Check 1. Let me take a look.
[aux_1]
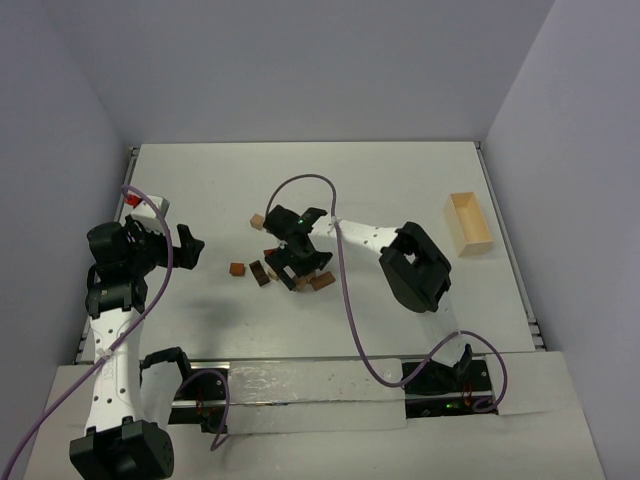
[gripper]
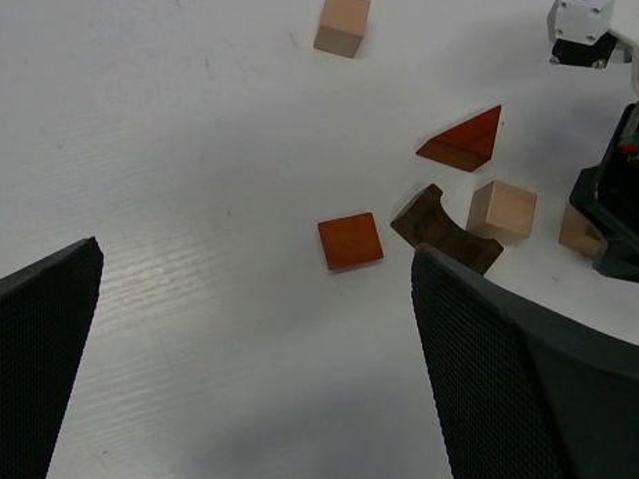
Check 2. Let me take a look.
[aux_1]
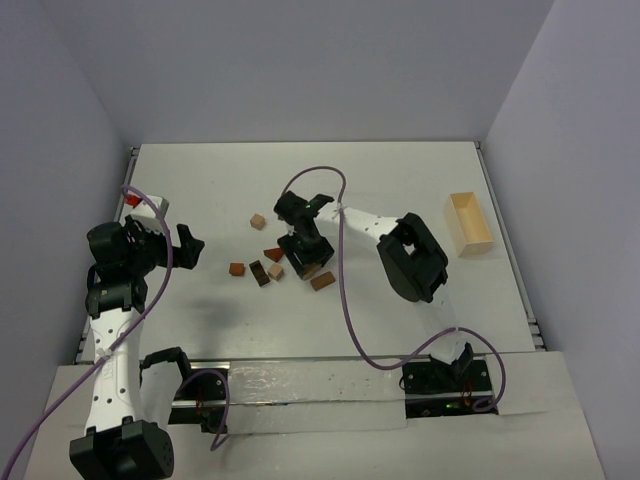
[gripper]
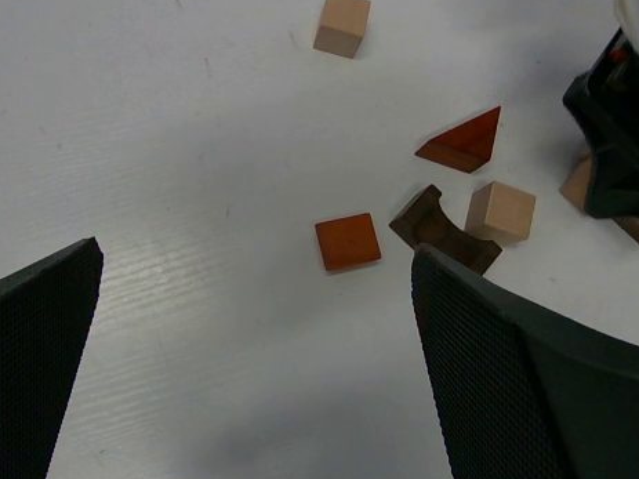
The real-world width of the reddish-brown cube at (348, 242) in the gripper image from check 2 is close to 4 cm.
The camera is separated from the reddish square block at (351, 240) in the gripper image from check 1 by 33 cm.
